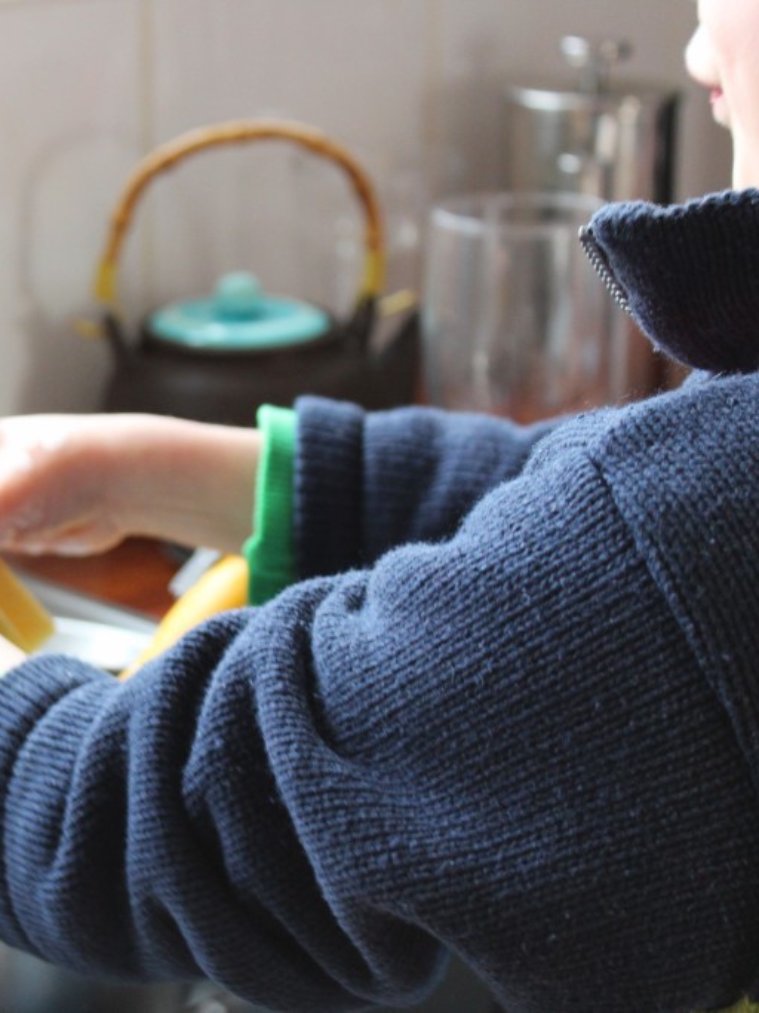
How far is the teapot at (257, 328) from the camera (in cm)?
131.2
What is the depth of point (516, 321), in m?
1.40
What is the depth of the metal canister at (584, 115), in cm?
149.5
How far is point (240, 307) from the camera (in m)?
1.33
